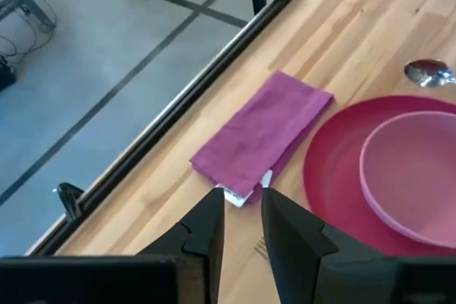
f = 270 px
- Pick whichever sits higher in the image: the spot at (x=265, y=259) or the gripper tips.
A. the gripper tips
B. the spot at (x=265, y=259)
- A
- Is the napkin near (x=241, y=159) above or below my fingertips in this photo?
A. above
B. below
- A
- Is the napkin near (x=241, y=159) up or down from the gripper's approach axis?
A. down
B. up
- A
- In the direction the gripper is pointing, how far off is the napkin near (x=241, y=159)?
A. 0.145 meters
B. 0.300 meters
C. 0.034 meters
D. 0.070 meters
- B
